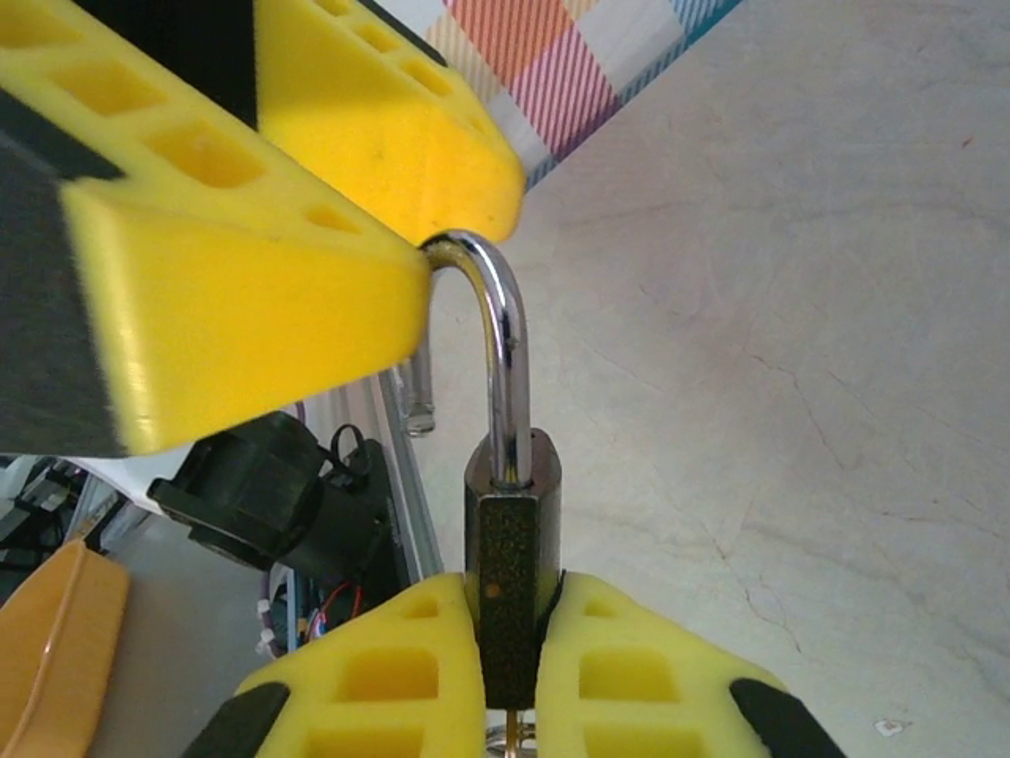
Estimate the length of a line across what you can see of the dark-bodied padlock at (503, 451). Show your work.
Real span ≈ 5.6 cm
Edges: (475, 235), (534, 689)
Span in pixels = sqrt((534 - 475)^2 + (689 - 235)^2) = 458 px
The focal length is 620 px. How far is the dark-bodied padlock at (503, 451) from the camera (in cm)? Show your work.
Distance = focal length * real span / span in pixels = 620 * 5.6 / 458 = 7.6 cm
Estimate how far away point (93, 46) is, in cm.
7.0
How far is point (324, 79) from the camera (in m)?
0.115
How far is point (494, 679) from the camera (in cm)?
7.5
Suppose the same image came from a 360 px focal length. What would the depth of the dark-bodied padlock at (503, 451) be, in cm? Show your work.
Distance = focal length * real span / span in pixels = 360 * 5.6 / 458 = 4.4 cm
